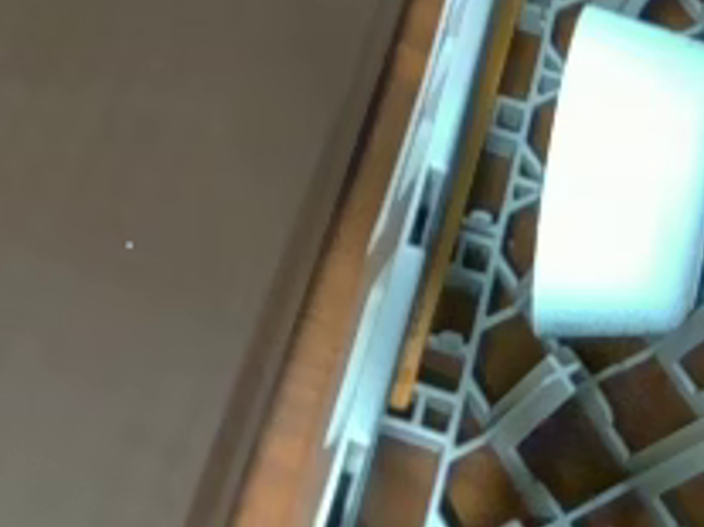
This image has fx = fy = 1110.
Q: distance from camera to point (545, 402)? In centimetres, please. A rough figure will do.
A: 41 centimetres
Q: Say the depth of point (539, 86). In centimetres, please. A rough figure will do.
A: 49 centimetres
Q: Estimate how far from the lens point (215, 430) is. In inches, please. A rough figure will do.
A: 17 inches
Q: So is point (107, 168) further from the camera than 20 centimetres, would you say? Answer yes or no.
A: yes
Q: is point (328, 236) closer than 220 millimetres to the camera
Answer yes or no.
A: no
